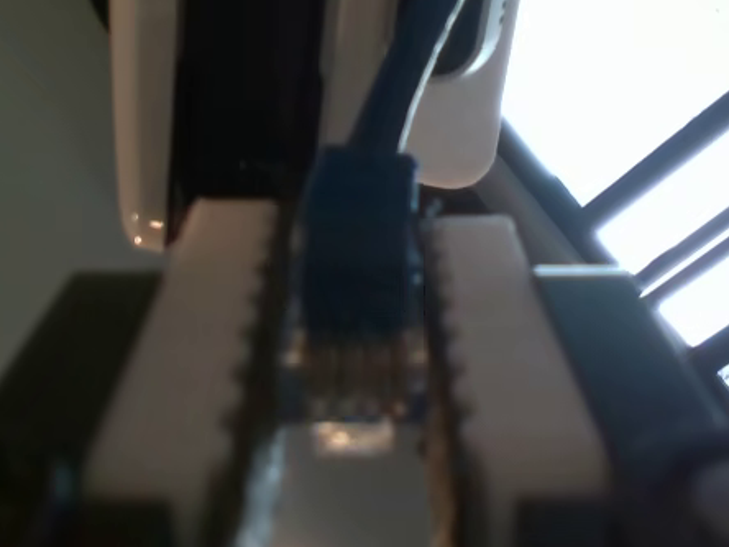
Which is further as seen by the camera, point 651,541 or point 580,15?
point 580,15

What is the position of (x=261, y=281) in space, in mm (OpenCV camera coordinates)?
(-11, 1, 103)

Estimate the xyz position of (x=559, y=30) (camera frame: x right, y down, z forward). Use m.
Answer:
(0.663, -0.828, 3.387)

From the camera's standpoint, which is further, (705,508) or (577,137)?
(577,137)

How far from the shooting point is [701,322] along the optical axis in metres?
3.17

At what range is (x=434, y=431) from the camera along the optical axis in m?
0.09

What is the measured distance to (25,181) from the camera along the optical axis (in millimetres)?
3076

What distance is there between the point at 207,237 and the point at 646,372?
0.05m

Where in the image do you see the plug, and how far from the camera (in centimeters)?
(358,291), 10.5 centimeters

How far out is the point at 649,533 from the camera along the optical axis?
6.6 centimetres

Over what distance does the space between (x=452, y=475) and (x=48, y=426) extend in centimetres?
3.2

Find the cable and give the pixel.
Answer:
(412,35)

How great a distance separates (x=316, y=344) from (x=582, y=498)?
3.5cm

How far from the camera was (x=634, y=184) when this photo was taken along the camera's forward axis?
129.27 inches

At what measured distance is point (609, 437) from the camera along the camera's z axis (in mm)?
78

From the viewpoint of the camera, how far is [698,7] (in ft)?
10.37

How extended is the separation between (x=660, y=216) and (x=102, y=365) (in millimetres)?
3347

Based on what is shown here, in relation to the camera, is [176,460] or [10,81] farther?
[10,81]

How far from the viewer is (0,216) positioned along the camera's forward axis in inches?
118.74
